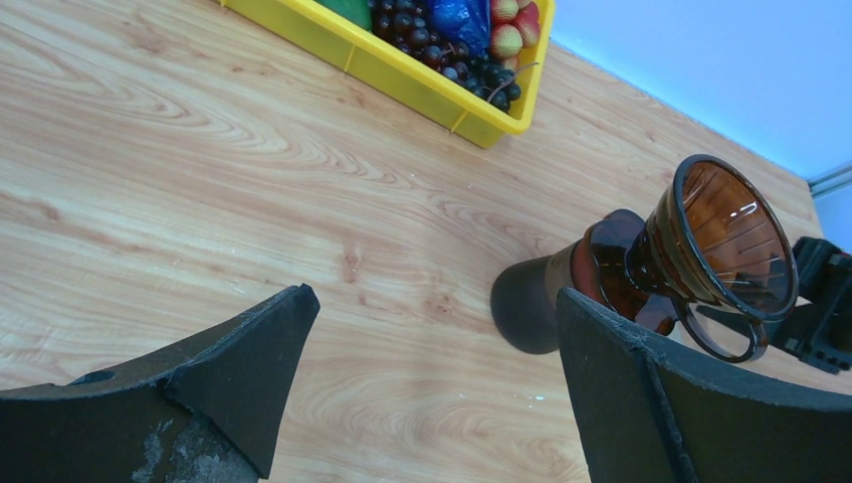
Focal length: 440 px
Q1. Should you shift left or right to be lined up with the yellow tray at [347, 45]?
A1. left

Q2. distance from camera to the yellow tray? Roughly is fine.
A2. around 16 inches

